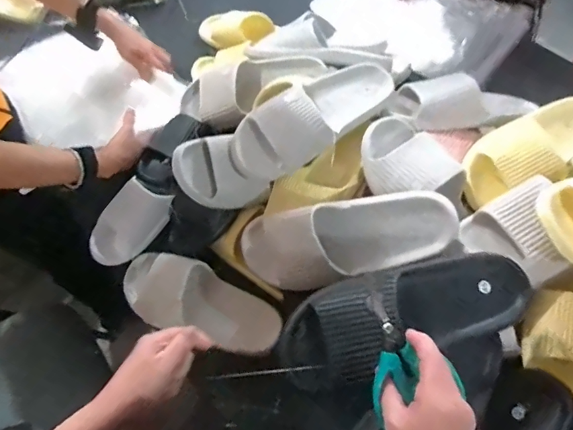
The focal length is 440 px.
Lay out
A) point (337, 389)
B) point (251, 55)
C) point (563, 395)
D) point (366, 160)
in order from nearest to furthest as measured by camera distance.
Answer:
point (337, 389) < point (563, 395) < point (366, 160) < point (251, 55)

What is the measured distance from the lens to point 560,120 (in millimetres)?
693

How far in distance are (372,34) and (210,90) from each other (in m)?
0.476

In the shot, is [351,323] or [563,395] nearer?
[351,323]

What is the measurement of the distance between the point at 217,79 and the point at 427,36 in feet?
1.853

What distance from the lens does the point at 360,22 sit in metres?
1.030

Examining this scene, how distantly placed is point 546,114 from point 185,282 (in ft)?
2.001

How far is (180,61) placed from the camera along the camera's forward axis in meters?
1.065

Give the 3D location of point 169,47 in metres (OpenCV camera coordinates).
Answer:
(-0.277, -0.396, 1.052)

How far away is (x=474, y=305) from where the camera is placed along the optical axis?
1.577ft

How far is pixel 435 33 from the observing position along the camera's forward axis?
1.029m

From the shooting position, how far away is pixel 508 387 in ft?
1.832

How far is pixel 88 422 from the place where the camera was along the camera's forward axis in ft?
1.416

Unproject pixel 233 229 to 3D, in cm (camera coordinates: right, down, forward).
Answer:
(-8.2, 2.2, 69.4)

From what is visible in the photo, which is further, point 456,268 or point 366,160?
point 366,160

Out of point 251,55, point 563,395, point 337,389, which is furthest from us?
point 251,55

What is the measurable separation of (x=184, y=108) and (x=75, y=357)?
739mm

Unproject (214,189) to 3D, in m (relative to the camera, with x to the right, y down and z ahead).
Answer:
(-0.108, -0.038, 0.660)

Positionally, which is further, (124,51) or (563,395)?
(124,51)

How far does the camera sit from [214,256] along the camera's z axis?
70.1 cm

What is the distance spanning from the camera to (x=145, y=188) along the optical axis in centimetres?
74.4

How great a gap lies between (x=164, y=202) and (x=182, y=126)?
0.445 ft

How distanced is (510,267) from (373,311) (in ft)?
0.554
